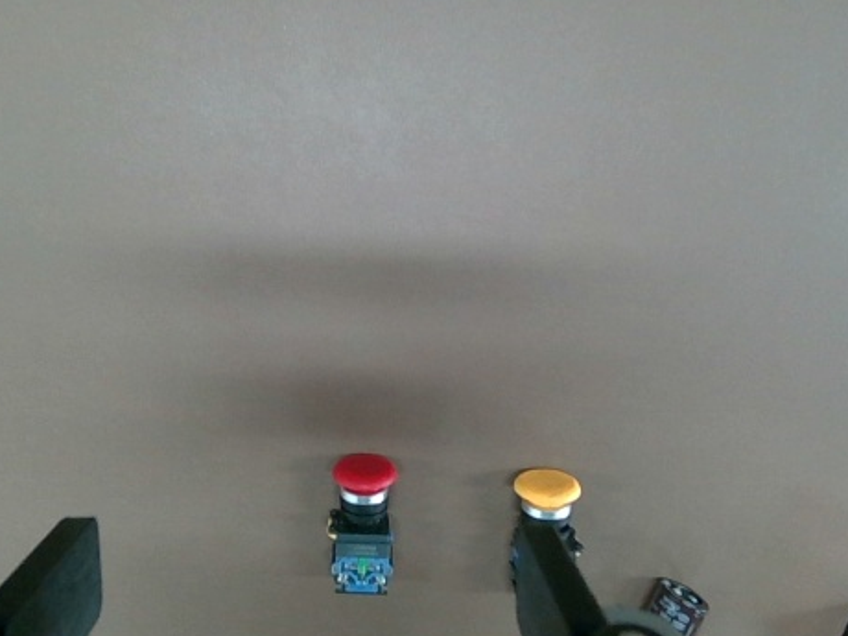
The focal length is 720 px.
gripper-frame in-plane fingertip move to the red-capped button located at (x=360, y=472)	Right 1.2 centimeters, then down 8.3 centimeters.
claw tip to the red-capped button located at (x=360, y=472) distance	26.3 centimeters.
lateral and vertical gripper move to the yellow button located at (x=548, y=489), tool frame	Right 12.2 centimeters, then down 9.1 centimeters.
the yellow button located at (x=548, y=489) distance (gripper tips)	28.7 centimeters.
